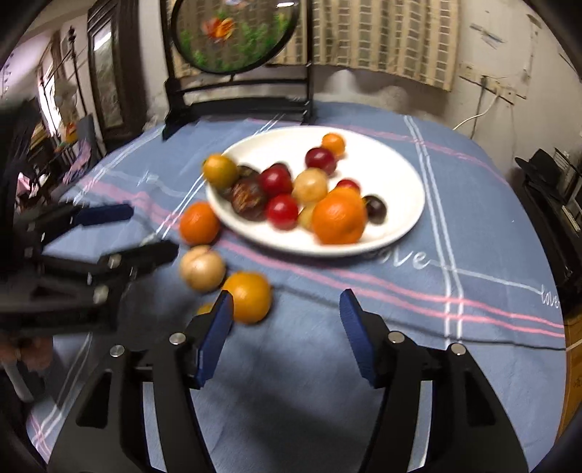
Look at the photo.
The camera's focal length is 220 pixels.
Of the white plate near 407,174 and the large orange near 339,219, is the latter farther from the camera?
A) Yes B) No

B

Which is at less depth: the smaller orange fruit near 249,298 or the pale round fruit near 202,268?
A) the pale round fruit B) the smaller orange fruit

B

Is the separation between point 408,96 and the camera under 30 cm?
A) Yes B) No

B

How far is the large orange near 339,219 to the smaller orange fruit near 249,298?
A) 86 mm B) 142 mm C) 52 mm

A

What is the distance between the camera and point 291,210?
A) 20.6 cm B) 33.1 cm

A

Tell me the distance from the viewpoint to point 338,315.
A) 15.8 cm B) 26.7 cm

A

